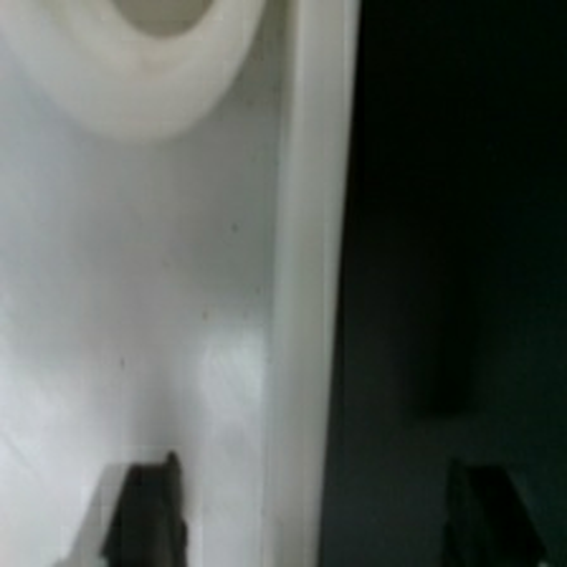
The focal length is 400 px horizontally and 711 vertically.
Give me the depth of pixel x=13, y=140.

7.6 cm.

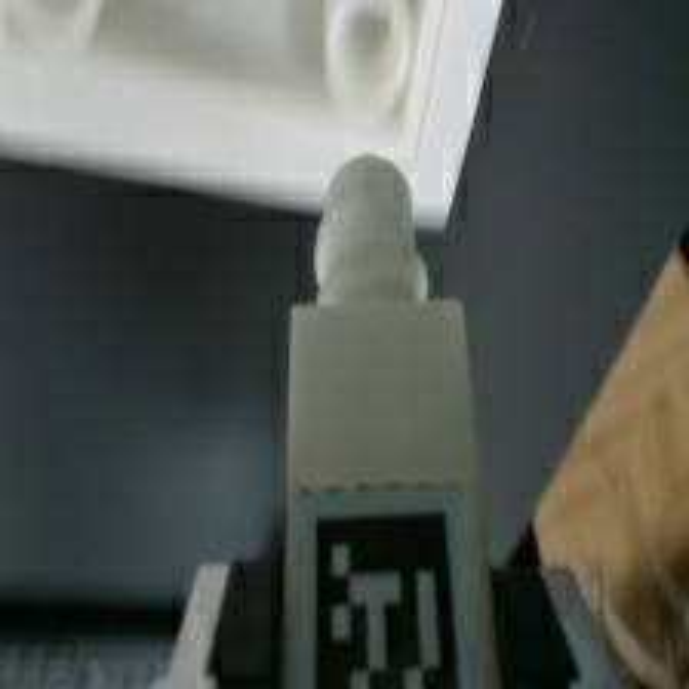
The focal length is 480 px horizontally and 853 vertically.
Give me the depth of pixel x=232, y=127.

23.2 cm.

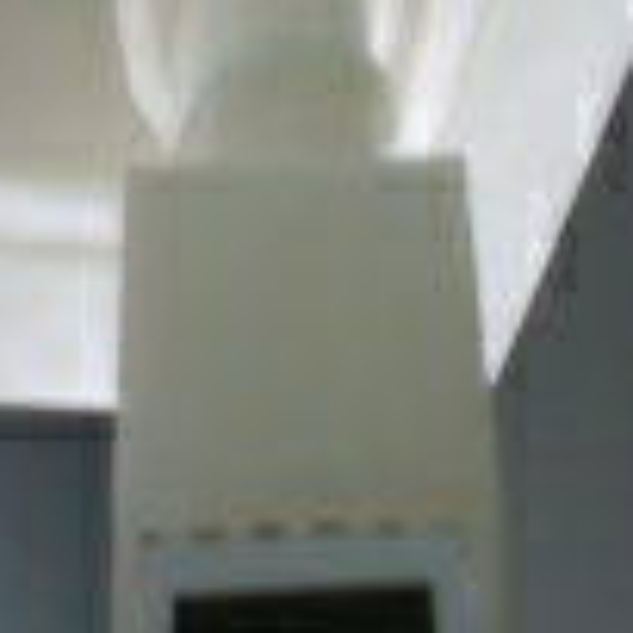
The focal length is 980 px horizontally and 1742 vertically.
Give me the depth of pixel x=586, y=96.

12.7 cm.

